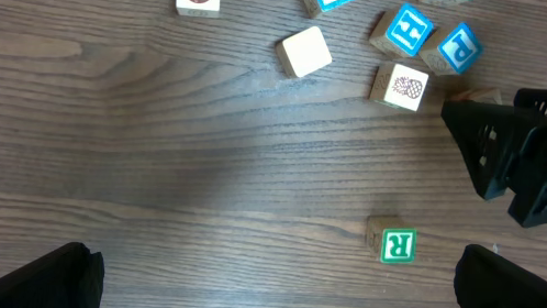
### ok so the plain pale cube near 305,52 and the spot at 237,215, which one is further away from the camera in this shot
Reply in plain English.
Between the plain pale cube near 305,52 and the spot at 237,215, the one lying at greater depth is the spot at 237,215.

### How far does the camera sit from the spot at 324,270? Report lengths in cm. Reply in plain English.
Seen from the camera, the spot at 324,270 lies at a depth of 33.0 cm.

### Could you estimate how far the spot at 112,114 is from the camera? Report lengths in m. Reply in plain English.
From the viewpoint of this photo, the spot at 112,114 is 0.277 m away.

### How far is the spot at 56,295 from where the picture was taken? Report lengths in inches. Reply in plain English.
The z-distance from the camera to the spot at 56,295 is 3.3 in.

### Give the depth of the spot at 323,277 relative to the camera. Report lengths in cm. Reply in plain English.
The estimated depth of the spot at 323,277 from the camera is 33.1 cm.

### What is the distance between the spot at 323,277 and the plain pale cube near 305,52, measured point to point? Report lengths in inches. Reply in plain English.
In the real scene, the spot at 323,277 and the plain pale cube near 305,52 are separated by 7.9 in, point to point.

